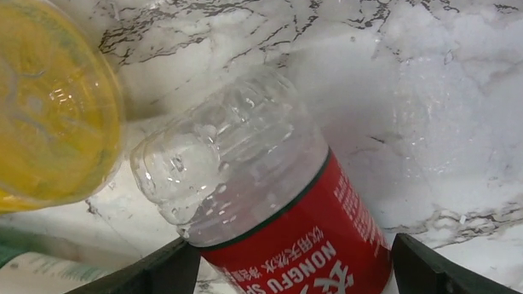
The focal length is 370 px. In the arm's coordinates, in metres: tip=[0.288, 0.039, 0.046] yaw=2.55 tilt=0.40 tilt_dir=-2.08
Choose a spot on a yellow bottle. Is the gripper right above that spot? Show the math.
Yellow bottle: pixel (36, 99)
Going straight down, the gripper lands at: (294, 241)
Error right in the image ~ -0.074 m
Error up in the image ~ 0.060 m
Image right, in the arm's axes = (cos(yaw), sin(yaw)) = (cos(2.55), sin(2.55)) = (-0.830, 0.558)
Image up, in the arm's axes = (-sin(yaw), cos(yaw)) = (-0.558, -0.830)
Move = error right * image right + error up * image up = -0.074 * (-0.830, 0.558) + 0.060 * (-0.558, -0.830) = (0.028, -0.091) m
Target = tip + move = (0.288, 0.039) + (0.028, -0.091) = (0.316, -0.052) m
Distance to move = sqrt(0.028**2 + (-0.091)**2) = 0.095 m
Lined up (within 0.02 m)? 0.095 >= 0.02, so no
